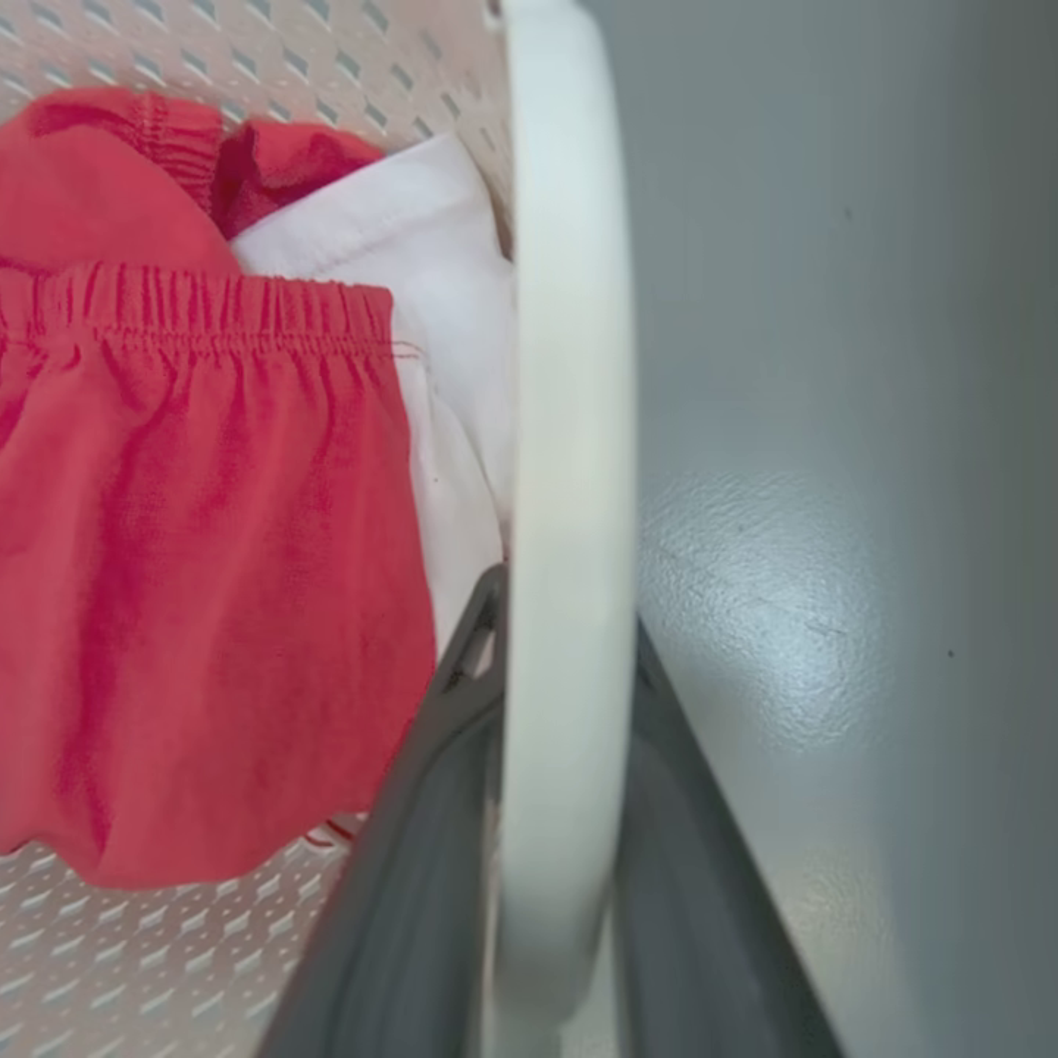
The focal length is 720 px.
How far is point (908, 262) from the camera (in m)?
0.200
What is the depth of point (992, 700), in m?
0.188
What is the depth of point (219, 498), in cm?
14.6
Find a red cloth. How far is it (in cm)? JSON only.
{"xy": [80, 559], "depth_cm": 13.9}
